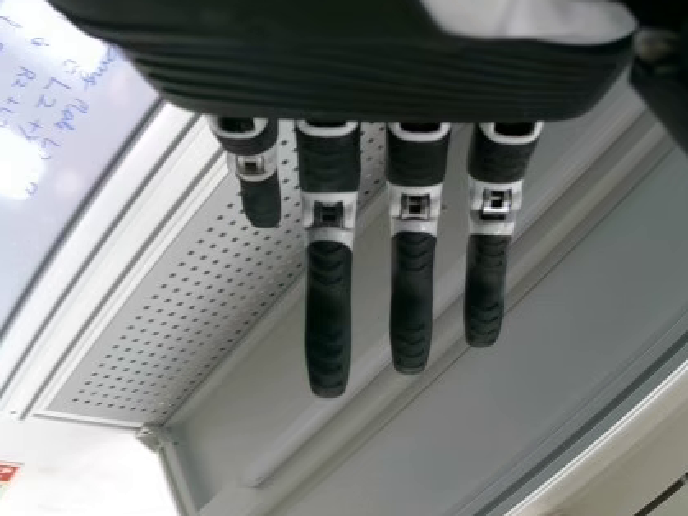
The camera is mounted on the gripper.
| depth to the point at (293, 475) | 30.4 in |
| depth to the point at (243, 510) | 31.7 in |
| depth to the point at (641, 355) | 24.1 in |
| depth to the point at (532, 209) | 27.8 in |
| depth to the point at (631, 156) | 27.8 in |
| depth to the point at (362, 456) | 29.5 in |
